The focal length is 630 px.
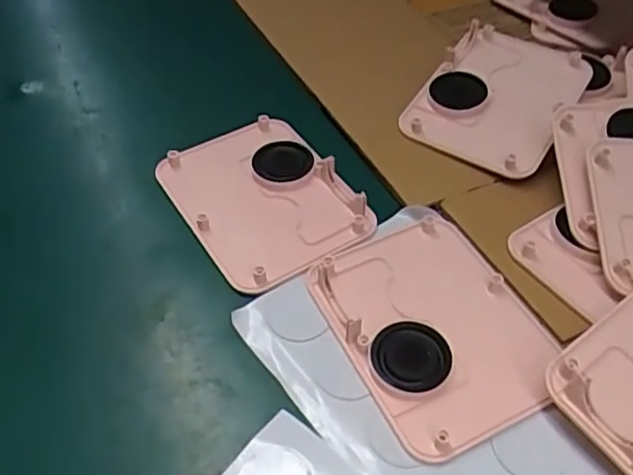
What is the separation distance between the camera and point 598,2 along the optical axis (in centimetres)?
52.8

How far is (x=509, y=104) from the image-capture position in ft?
1.427

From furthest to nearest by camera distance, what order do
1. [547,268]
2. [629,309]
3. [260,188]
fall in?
[260,188], [547,268], [629,309]

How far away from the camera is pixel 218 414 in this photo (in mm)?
302

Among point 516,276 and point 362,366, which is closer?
point 362,366

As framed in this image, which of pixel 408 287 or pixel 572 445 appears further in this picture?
pixel 408 287

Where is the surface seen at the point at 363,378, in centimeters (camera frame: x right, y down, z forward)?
(2.3, 6.9, 31.1)

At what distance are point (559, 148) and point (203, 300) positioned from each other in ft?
0.758

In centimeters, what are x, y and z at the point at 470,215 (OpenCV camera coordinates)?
(9.3, -1.3, 38.2)

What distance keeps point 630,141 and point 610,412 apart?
0.167 metres

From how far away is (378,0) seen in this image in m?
0.663

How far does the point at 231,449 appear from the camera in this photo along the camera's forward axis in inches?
11.46

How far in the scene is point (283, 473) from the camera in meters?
0.282

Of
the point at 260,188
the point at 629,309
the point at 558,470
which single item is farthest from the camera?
the point at 260,188

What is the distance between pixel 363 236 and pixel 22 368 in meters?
0.891

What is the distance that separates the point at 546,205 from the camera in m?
0.380

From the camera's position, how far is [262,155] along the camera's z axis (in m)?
0.409

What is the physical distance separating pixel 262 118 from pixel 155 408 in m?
0.201

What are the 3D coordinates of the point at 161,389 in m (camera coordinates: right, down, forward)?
(-0.076, 0.074, 0.311)

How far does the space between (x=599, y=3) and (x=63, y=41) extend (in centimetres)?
93.1

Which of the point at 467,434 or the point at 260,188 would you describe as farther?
the point at 260,188

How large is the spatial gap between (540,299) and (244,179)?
0.191m

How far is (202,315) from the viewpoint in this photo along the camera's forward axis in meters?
0.337
